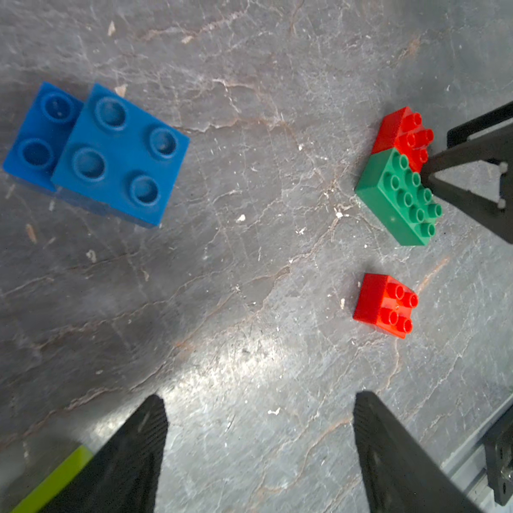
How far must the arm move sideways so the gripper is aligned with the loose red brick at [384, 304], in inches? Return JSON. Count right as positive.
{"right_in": 3.2}

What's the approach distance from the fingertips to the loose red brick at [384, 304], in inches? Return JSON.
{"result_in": 3.4}

